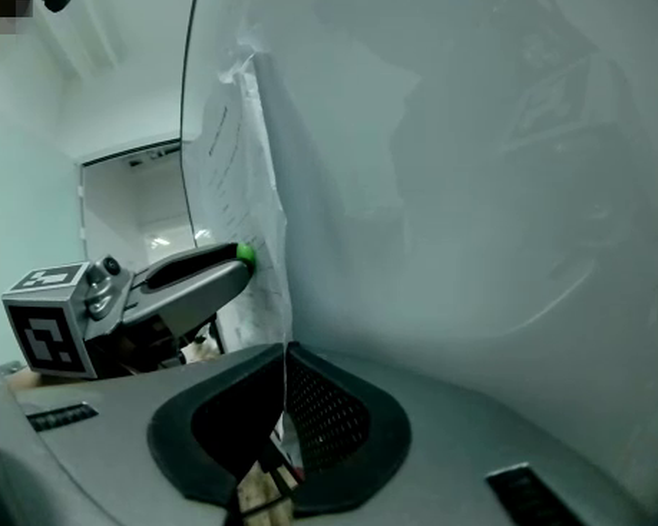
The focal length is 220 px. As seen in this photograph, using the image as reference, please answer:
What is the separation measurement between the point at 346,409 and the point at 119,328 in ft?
0.475

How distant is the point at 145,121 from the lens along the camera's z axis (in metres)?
1.076

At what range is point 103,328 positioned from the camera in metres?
0.095

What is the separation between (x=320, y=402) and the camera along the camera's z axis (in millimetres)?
82

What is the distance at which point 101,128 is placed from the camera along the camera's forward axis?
913mm

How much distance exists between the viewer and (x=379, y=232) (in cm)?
8.5

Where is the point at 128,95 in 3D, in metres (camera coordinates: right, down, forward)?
(-1.618, -1.370, 0.984)

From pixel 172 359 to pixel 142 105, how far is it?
2.095 meters

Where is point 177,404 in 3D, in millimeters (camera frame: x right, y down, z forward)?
(-43, 45, 50)

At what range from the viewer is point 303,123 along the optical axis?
94 millimetres

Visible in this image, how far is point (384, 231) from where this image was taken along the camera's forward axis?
0.082 m

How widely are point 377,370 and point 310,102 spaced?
12.2 centimetres

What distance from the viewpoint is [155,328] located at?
12.1 centimetres

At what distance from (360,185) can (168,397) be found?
0.336 ft

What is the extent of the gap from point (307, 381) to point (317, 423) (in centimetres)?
1.9

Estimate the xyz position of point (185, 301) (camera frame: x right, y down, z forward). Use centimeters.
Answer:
(-9.6, 2.9, 12.8)

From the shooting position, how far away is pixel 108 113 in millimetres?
925

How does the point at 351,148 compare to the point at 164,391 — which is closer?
the point at 164,391
